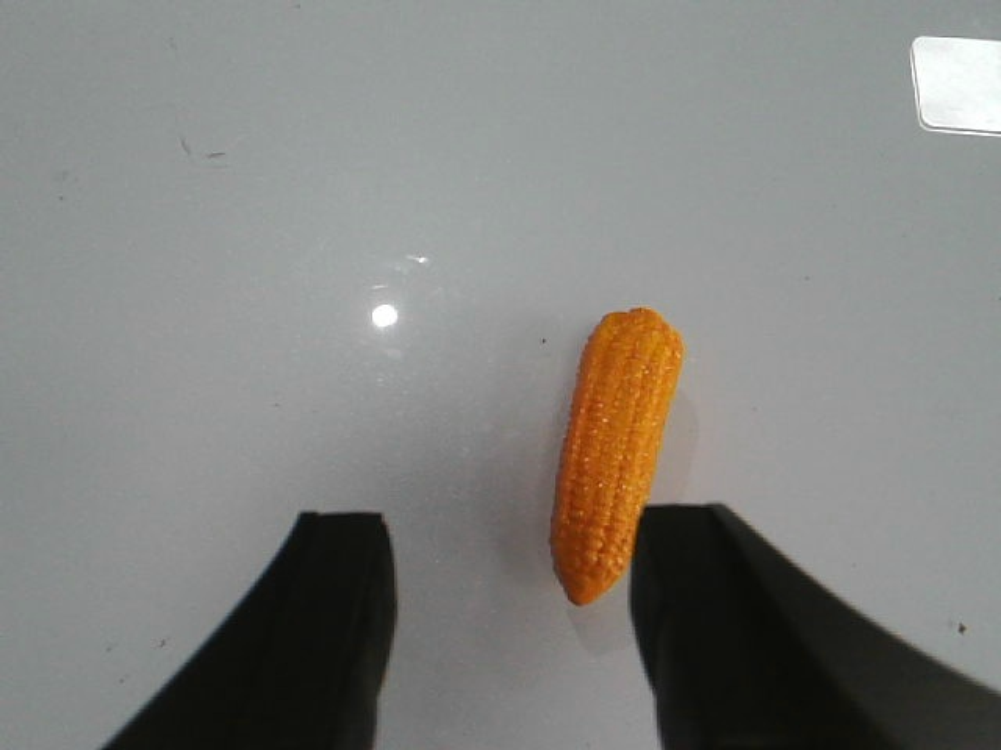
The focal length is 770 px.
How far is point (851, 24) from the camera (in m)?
0.496
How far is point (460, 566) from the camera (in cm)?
34.9
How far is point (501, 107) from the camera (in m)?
0.478
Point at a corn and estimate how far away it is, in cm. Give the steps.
Pixel: (631, 360)
Endpoints: (571, 601), (644, 308)
Size in the image = √((644 − 571)² + (601 − 308)²) = 302 px
True size ≈ 13.6 cm
Distance = focal length × true size ÷ size in the image = 770 × 13.6 ÷ 302 = 34.7 cm
